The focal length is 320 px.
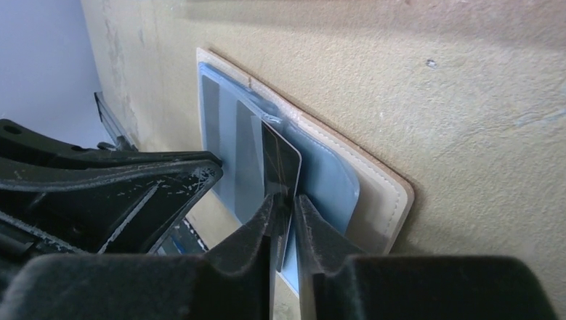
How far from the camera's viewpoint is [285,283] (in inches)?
7.77

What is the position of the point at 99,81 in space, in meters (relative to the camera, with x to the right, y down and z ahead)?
(-0.346, -0.148, 0.603)

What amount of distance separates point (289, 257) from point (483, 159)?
0.115 m

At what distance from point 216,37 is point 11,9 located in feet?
1.828

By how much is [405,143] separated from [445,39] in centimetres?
3.3

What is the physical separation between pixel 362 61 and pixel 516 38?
45mm

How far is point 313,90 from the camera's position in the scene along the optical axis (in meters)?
0.132

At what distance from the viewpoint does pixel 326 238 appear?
0.295 feet

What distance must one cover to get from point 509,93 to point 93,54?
66.5cm

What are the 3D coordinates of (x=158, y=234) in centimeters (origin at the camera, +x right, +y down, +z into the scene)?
(-7.5, 4.5, 19.0)

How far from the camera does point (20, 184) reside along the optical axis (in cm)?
14.6

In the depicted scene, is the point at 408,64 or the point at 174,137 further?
the point at 174,137

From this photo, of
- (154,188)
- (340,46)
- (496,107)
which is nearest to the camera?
(496,107)

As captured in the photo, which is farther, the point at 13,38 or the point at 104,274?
the point at 13,38

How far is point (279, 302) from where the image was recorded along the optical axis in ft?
0.702

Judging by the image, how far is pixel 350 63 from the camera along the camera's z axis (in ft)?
0.369

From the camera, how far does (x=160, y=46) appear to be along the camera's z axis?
0.272 meters

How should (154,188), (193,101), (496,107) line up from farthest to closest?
(193,101), (154,188), (496,107)

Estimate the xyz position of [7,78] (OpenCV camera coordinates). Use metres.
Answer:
(-0.484, -0.143, 0.563)

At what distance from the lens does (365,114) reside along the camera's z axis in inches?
4.44

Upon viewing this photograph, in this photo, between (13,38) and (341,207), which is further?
(13,38)

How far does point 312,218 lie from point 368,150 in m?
0.033

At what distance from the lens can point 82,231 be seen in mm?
173
